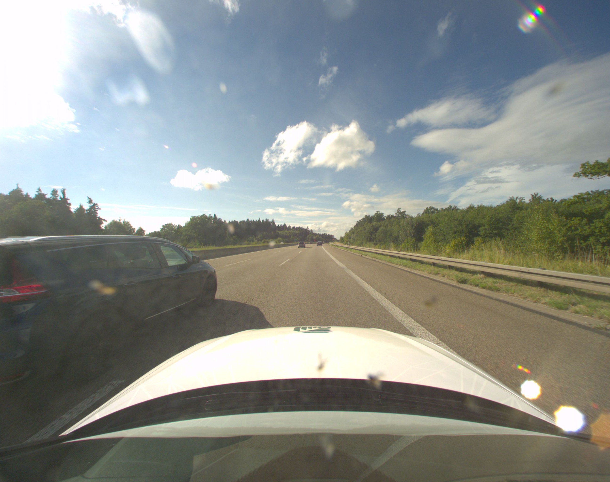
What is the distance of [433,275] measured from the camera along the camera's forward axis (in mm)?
9958

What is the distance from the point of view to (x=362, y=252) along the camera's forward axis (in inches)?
1017

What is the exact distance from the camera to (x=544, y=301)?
5281 mm

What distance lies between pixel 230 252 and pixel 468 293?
2668 cm

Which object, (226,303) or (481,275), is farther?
(481,275)

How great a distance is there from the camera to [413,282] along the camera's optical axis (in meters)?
8.43

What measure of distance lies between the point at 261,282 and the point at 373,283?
413 cm

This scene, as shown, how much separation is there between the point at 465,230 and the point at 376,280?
155 feet

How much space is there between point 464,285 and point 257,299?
6.90 meters

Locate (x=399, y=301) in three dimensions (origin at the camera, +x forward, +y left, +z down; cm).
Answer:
(567, -225, 152)

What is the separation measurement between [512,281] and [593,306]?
247cm

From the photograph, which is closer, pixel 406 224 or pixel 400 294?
pixel 400 294

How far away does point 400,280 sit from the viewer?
8.74 meters

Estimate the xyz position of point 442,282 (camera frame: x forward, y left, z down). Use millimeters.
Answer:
(8579, -4999, 1573)

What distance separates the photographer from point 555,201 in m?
52.6

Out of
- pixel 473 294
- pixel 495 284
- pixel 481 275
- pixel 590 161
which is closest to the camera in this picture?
pixel 473 294

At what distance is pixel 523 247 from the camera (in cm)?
1225

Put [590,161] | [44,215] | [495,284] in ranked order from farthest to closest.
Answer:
[44,215]
[590,161]
[495,284]

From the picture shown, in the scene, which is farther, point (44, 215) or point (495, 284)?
point (44, 215)

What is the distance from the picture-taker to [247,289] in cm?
740

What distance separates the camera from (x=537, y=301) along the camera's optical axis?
5395 millimetres

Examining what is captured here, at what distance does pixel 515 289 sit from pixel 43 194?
11371 centimetres

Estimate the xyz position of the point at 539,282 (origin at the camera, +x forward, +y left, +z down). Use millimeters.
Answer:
(6033, -6089, 1104)
